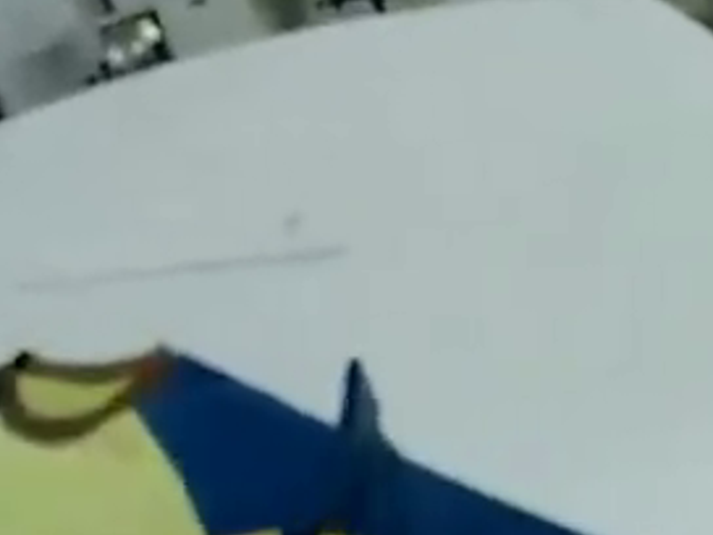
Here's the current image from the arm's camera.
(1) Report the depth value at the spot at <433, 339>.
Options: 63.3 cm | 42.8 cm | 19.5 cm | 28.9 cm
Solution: 28.9 cm
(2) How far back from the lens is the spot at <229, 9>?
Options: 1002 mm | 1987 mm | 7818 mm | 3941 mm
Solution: 1987 mm
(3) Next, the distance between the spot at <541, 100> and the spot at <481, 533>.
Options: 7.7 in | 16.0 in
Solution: 16.0 in
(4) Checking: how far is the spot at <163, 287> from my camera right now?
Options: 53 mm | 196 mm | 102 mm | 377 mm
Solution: 377 mm
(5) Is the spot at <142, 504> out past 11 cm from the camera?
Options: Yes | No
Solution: Yes
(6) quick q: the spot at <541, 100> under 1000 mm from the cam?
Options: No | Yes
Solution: Yes
